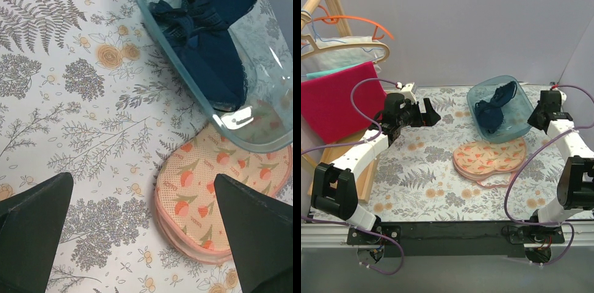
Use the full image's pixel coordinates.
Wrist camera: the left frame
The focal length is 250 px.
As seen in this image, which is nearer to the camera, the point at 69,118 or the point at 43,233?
the point at 43,233

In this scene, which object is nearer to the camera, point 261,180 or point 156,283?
point 156,283

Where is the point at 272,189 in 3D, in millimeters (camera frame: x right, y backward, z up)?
(226, -437, -78)

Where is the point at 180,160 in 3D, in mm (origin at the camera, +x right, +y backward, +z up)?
(51, -371, -20)

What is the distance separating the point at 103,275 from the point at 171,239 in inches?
3.95

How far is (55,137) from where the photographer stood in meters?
0.31

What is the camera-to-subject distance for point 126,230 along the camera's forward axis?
1.089 feet

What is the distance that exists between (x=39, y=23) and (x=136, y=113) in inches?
7.16

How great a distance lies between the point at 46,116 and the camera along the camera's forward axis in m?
0.31

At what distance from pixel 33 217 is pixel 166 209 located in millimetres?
247

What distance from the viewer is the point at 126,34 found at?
39.4 cm

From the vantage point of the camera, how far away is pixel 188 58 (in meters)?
0.39

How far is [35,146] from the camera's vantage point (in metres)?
0.30

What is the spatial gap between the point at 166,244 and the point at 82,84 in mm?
260

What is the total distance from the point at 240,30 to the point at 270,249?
56.6cm

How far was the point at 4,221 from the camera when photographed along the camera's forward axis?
0.08m

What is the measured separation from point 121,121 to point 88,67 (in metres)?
0.09

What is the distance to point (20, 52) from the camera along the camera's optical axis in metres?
0.31

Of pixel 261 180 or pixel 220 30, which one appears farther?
pixel 261 180

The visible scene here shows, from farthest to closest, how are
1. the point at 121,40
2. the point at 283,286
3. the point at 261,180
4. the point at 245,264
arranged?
the point at 261,180 → the point at 121,40 → the point at 245,264 → the point at 283,286

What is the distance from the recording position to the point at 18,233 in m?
0.09

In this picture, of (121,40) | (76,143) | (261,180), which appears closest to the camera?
(76,143)

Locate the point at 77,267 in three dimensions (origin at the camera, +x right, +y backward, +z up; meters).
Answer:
(-0.084, -0.294, -0.147)
